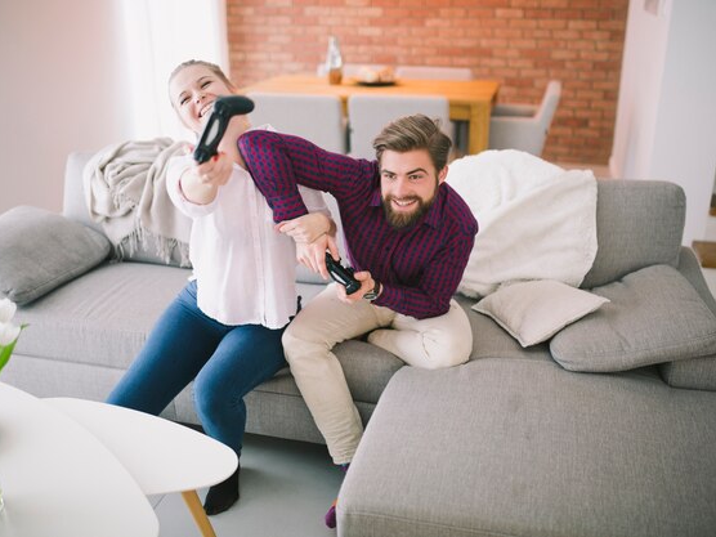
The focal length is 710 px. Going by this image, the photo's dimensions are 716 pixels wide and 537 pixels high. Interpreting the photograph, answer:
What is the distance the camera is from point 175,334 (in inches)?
69.6

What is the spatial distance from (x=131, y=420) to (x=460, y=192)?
1202 millimetres

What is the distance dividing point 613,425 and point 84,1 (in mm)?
3662

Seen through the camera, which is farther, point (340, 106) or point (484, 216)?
point (340, 106)

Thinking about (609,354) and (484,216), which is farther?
(484,216)

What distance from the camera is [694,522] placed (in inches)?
51.1

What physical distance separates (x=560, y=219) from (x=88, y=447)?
4.68ft

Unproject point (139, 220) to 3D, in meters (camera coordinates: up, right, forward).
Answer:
(0.16, -0.72, 2.36)

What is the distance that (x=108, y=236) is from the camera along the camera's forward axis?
2.47 meters

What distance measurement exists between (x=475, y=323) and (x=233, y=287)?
71cm

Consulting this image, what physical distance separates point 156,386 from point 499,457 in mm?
824

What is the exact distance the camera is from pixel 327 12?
17.7 ft

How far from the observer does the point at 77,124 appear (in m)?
4.00

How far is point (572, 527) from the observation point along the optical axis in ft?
4.23

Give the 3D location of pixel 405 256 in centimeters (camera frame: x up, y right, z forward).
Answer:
(3, 12, 175)

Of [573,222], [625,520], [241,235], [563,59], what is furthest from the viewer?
[563,59]

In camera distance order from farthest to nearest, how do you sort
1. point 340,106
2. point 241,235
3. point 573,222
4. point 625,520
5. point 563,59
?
point 563,59 > point 340,106 > point 573,222 > point 241,235 > point 625,520

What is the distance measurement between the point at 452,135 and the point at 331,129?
2.49ft

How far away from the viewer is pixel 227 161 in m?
1.51

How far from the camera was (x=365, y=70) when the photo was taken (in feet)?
13.9

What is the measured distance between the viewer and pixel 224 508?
181 centimetres

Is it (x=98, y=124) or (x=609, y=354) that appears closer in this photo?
(x=609, y=354)

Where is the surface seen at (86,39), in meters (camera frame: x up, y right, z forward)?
(1.29, -1.52, 4.00)
